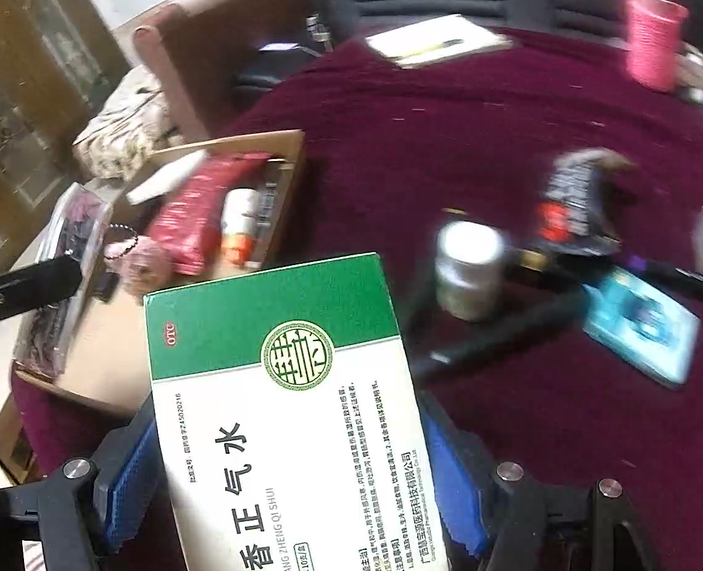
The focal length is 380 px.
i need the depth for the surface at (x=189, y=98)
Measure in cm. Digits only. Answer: 119.6
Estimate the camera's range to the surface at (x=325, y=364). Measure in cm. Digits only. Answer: 9.7
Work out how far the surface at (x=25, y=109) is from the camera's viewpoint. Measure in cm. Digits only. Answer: 181.8
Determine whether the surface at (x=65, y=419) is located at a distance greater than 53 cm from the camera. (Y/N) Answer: N
